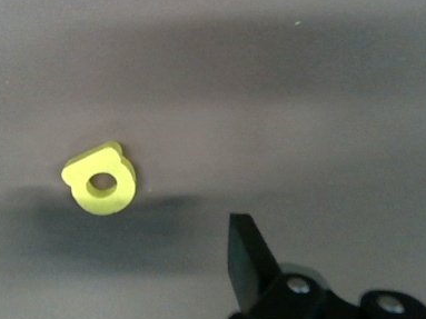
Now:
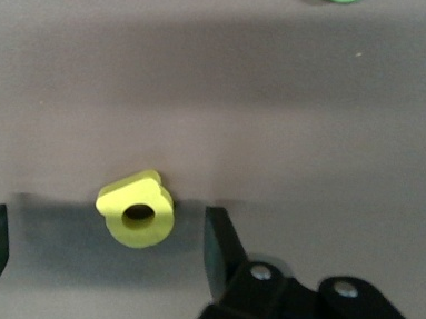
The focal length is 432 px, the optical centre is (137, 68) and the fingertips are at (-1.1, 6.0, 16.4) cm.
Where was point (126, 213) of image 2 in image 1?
[90, 182]
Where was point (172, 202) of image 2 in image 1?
[134, 171]
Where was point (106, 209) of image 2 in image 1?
[71, 179]
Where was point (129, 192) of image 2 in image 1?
[91, 162]
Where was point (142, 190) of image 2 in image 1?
[104, 160]
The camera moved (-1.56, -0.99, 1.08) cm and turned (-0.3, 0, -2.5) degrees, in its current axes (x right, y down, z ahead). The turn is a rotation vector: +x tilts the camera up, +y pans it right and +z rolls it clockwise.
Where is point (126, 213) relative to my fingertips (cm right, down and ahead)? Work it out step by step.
Same point in image 1: (90, 182)
Lens distortion: small
With the camera's turn undone = (90, 182) rotated by (0.3, 0, 2.5) degrees = (85, 177)
Parallax in x = 85 - 126 = -41 px
Pixels from centre = 85 - 137 = -52 px
Depth = (focal length · move right - pixels from centre · move ahead) / parallax = (432 · (-1.56) - (-52) · 1.08) / (-41) = (-673.92 - (-56.16)) / (-41) = -617.76 / (-41) = 15.1 cm
Right of the camera = (x - centre x) · depth / focal length = (126 - 137) · 15.1 / 432 = -0.4 cm
Down from the camera = (y - centre y) · depth / focal length = (213 - 68) · 15.1 / 432 = 5.1 cm
Offset = (right, down, depth) - fingertips = (-0.4, 5.1, 15.1) - (-1.1, 6.0, 16.4) = (0.7, -0.9, -1.3) cm
Between the fingers? maybe
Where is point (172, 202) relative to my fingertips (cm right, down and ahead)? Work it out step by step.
Same point in image 1: (134, 171)
Lens distortion: small
With the camera's turn undone = (134, 171) rotated by (0.3, 0, 2.5) degrees = (130, 168)
Parallax in x = 130 - 172 = -42 px
Pixels from centre = 130 - 137 = -7 px
Depth = (focal length · move right - pixels from centre · move ahead) / parallax = (432 · (-1.56) - (-7) · 1.08) / (-42) = (-673.92 - (-7.56)) / (-42) = -666.36 / (-42) = 15.9 cm
Right of the camera = (x - centre x) · depth / focal length = (172 - 137) · 15.9 / 432 = 1.3 cm
Down from the camera = (y - centre y) · depth / focal length = (202 - 68) · 15.9 / 432 = 4.9 cm
Offset = (right, down, depth) - fingertips = (1.3, 4.9, 15.9) - (-1.1, 6.0, 16.4) = (2.4, -1.1, -0.5) cm
Between the fingers? maybe
